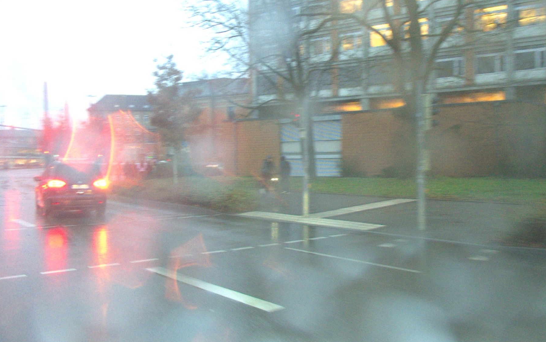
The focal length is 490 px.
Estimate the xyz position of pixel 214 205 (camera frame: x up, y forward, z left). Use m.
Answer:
(-1.20, 18.10, 2.15)

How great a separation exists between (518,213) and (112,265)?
25.4 feet

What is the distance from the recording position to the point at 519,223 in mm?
9586

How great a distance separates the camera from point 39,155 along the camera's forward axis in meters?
35.4

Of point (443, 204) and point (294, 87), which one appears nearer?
point (443, 204)

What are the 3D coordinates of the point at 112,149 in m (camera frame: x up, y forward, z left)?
(1.51, 37.16, 12.14)

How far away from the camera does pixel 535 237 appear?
953 cm

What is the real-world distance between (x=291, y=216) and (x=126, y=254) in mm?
7248

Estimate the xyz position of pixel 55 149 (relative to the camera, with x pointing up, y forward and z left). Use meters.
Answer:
(1.51, 35.77, 15.78)

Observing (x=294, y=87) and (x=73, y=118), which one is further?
(x=73, y=118)

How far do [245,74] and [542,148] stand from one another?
16.7 m

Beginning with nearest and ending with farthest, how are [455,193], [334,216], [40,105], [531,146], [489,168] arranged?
1. [334,216]
2. [455,193]
3. [531,146]
4. [489,168]
5. [40,105]

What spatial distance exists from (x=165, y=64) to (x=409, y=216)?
12809mm

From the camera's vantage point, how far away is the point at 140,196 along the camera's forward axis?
79.9 feet

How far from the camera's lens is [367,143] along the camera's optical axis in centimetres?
3704

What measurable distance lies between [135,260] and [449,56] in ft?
56.5

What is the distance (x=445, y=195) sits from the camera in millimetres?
18617

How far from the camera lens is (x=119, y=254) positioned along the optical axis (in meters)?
8.99

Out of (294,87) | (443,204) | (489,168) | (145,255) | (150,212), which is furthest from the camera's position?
(489,168)

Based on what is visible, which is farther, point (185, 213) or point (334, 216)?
point (185, 213)

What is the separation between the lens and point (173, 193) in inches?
817

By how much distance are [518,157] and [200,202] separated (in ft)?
64.5

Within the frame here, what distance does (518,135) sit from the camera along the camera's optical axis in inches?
1099
